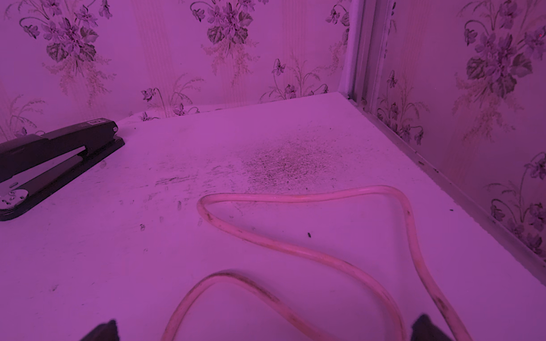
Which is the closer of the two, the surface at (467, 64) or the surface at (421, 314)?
the surface at (421, 314)
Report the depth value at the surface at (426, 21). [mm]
roughly 402 mm
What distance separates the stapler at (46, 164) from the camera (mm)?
roughly 311 mm
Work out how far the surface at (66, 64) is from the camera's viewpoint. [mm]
roughly 413 mm
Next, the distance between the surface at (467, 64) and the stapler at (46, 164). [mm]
roughly 479 mm
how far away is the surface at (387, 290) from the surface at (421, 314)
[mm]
roughly 25 mm
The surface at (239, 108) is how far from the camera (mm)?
roughly 469 mm
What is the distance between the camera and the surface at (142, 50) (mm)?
roughly 433 mm
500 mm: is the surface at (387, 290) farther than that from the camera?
no
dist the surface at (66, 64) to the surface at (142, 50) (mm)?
roughly 106 mm
